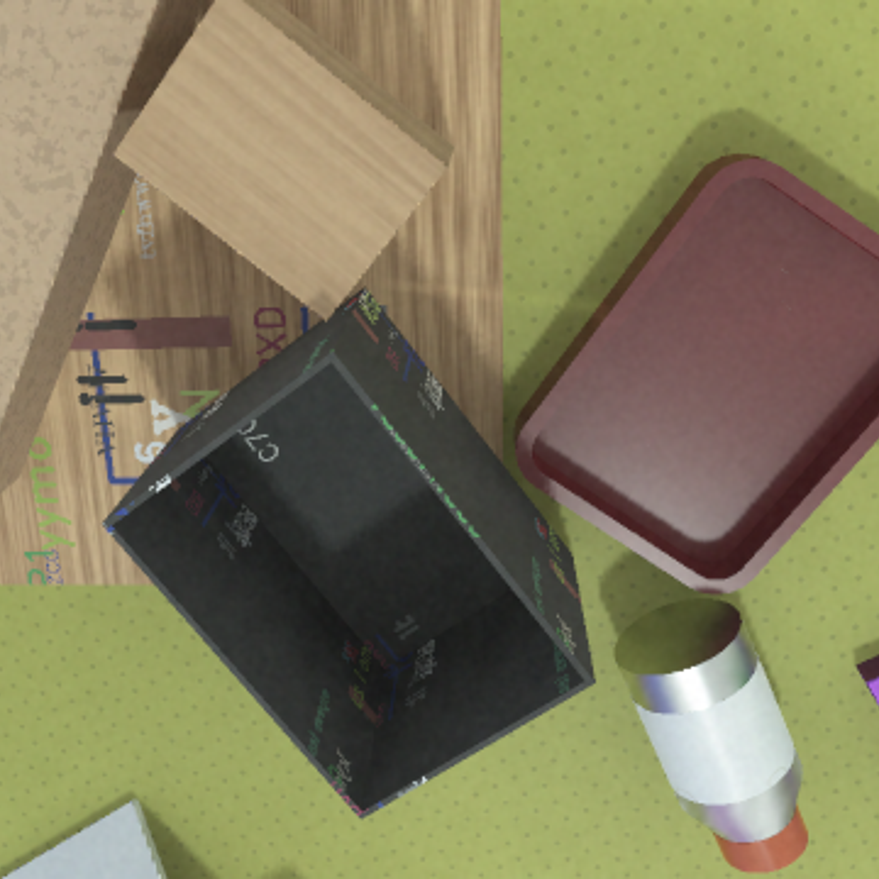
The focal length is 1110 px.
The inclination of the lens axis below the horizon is 71°.
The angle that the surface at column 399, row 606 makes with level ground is 0°.
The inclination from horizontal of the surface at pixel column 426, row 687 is 90°.
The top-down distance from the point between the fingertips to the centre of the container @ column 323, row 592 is 3.6 in.
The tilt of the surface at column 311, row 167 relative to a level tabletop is 0°.
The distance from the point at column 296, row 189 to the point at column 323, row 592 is 6.3 in.
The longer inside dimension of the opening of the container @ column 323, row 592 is 4.4 in.
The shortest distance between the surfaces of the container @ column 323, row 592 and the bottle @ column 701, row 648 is 1.2 in.
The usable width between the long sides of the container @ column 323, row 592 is 3.1 in.
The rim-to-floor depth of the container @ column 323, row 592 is 3.2 in.
